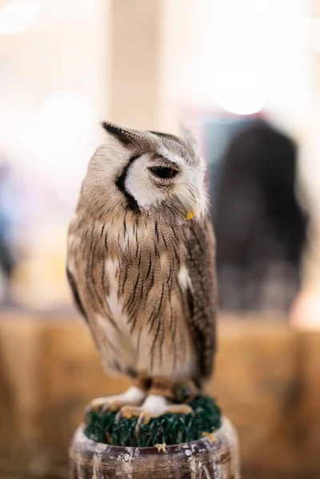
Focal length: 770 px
the owl span across (cm) = 10.4
distance the owl at 146,268 to the wooden stump at 158,459 (cm) = 13.4
the owl major axis length (cm) = 20.7
